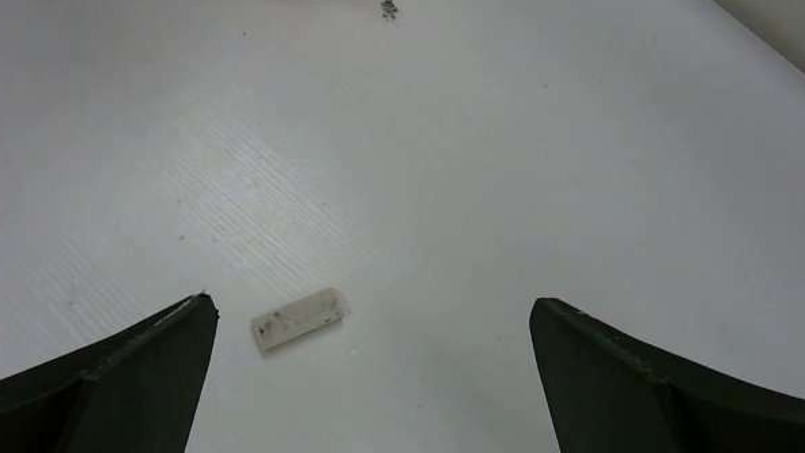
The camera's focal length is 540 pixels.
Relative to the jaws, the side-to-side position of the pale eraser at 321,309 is 1.2in left.
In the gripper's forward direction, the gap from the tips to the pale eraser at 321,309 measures 3.9in.
